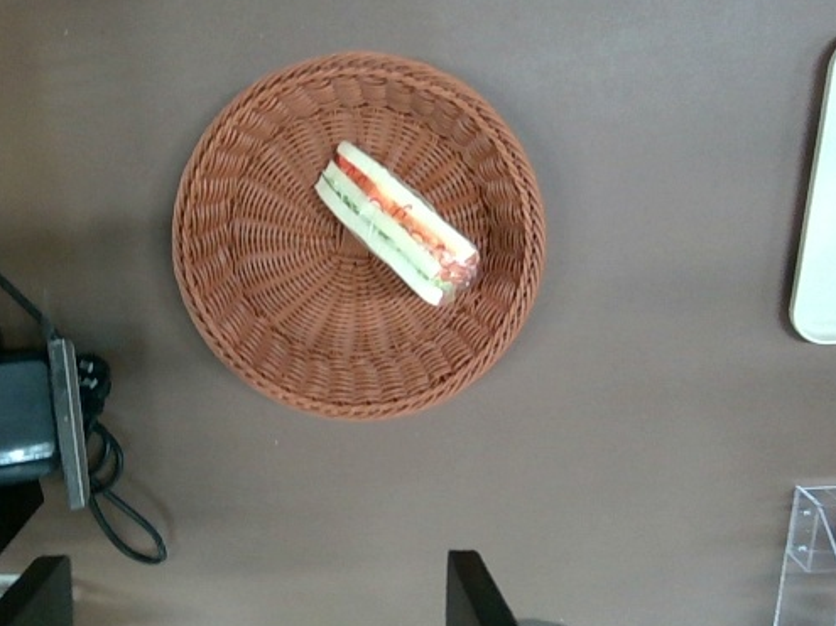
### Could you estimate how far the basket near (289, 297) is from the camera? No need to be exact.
57cm

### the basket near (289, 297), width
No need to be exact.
29cm

